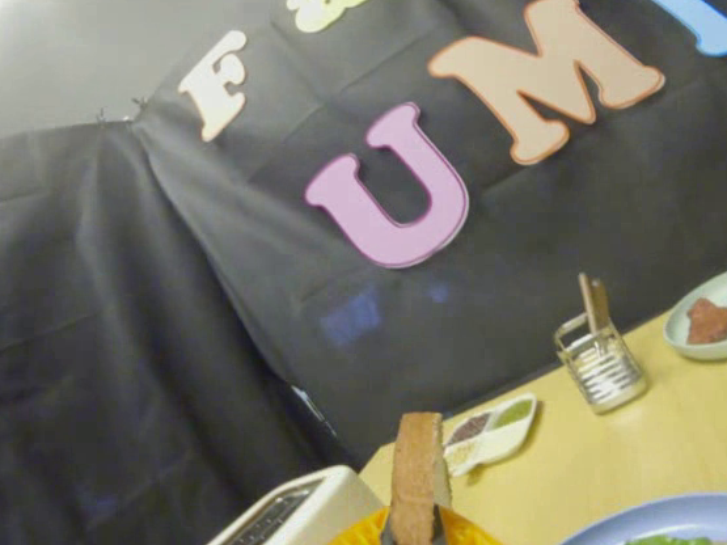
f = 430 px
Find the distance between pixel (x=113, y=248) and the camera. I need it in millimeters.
Its depth is about 922 millimeters.
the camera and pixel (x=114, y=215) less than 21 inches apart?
No.
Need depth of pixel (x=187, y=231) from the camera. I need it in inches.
Roughly 42.9 inches.
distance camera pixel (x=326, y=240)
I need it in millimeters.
About 962 millimeters.
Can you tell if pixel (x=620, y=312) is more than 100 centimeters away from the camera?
No.
